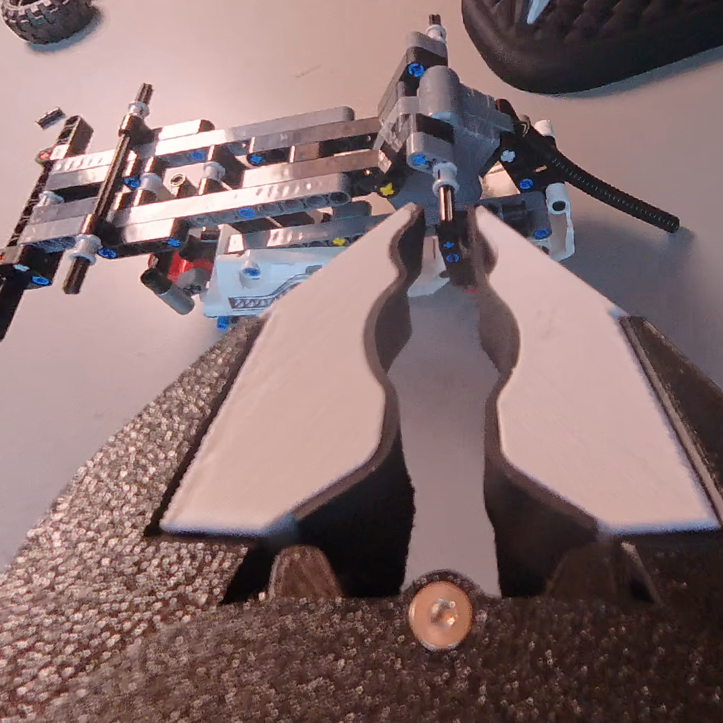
[request] Quick one: depth of the ribbed black hose at pixel [615, 192]?
[A] 620 mm
[B] 1144 mm
[C] 182 mm
[D] 336 mm
[reply] [C]
[request] Compute the depth of the chassis at pixel [229, 178] in camera coordinates.
[A] 501 mm
[B] 317 mm
[C] 127 mm
[D] 200 mm
[reply] [D]
[request] Of the surface at [114, 653] and the grey gear housing at pixel [451, 114], which lies nearer to the camera?
[A] the surface at [114, 653]
[B] the grey gear housing at pixel [451, 114]
[reply] [A]
[request] What depth would a depth sensor at the camera report for the black axle at pixel [445, 205]?
[A] 224 mm
[B] 140 mm
[C] 360 mm
[reply] [B]
[request] What distance separates the surface at [353, 328] from the camera?
[A] 96 mm
[B] 60 mm
[reply] [A]
[request] From the camera, how far is the surface at [138, 102]?
[A] 661 mm
[B] 372 mm
[C] 1175 mm
[D] 209 mm
[reply] [D]
[request] Range to the surface at [246, 569]?
[A] 41 mm
[B] 68 mm
[C] 24 mm
[reply] [B]
[request] please estimate depth for the surface at [388, 519]
[A] 339 mm
[B] 78 mm
[C] 208 mm
[D] 128 mm
[reply] [B]
